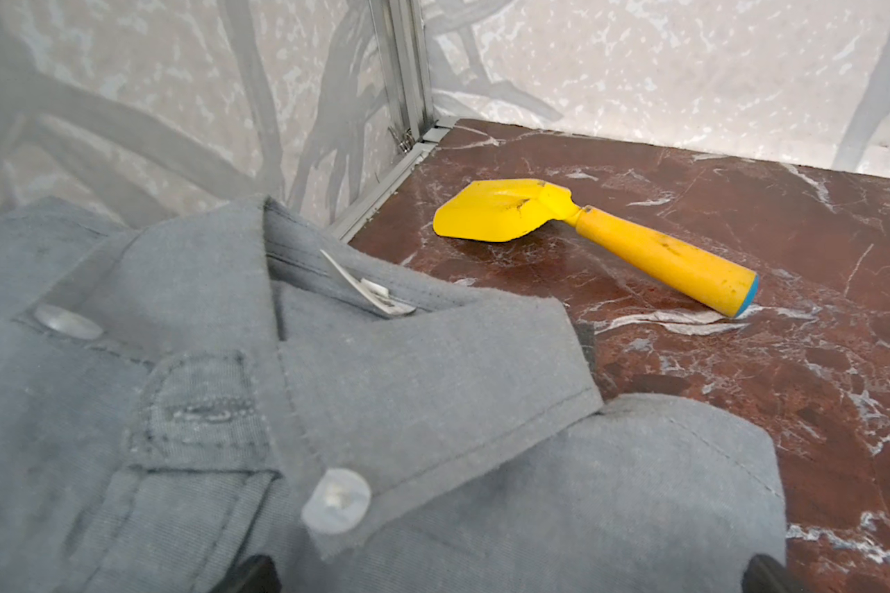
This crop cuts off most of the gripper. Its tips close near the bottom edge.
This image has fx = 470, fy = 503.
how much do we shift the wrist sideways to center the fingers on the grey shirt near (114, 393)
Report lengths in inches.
Left by 4.0 inches.
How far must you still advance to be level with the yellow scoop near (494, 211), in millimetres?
Roughly 228 millimetres.
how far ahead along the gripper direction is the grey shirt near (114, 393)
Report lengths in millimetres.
Roughly 39 millimetres.
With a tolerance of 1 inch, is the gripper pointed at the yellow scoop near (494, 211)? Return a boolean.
True
